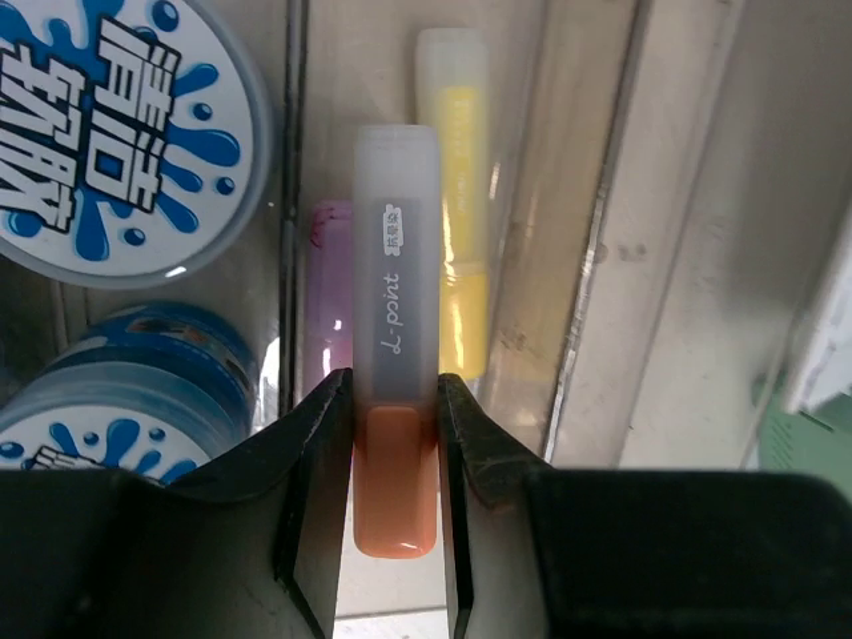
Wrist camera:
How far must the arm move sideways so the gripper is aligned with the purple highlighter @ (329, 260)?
Left: 2 centimeters.
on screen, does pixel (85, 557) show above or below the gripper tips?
Below.
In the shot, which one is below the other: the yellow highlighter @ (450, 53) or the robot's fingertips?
The robot's fingertips.
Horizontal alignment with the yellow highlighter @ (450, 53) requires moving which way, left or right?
Right.
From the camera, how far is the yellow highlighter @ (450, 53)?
~17 centimeters.
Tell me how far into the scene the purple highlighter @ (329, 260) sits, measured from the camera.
~17 centimeters.
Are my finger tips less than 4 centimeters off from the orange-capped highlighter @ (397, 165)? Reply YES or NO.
NO.
